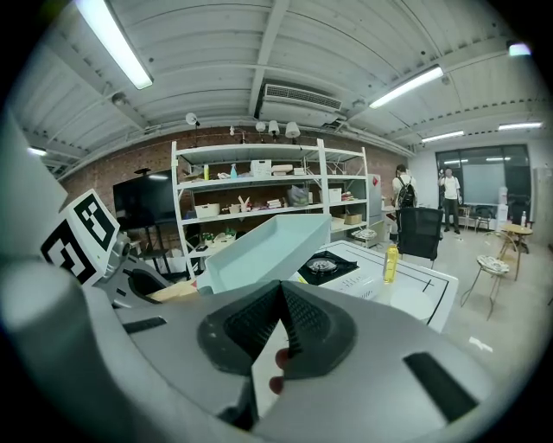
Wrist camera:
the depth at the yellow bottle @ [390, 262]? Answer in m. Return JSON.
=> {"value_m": 0.42}
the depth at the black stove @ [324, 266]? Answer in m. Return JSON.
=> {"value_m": 0.51}
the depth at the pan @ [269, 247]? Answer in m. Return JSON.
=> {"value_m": 0.28}
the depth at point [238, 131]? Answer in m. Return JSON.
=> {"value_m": 2.08}
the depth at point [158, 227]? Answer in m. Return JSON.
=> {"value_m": 1.63}
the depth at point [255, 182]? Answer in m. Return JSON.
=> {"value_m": 1.98}
